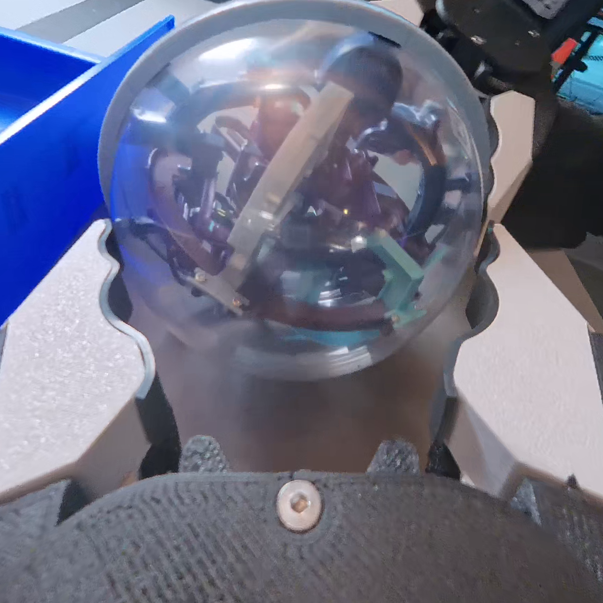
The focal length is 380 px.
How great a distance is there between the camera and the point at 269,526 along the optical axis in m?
0.053

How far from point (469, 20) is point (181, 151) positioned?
199mm

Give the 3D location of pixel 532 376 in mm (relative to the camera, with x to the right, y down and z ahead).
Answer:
(44, 13, 75)

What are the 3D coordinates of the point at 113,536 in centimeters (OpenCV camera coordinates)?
(-2.3, 2.8, 5.2)

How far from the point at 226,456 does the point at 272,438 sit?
0.023 m

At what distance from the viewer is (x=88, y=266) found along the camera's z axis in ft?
0.326

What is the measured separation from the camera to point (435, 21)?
20.2 cm

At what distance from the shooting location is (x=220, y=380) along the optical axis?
209mm

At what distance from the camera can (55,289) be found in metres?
0.093

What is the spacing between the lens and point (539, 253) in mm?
375

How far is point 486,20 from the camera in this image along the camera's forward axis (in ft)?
0.647

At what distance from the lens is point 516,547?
0.170 ft

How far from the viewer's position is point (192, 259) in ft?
0.372

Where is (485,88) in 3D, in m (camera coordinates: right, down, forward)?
(0.108, -0.127, 0.206)
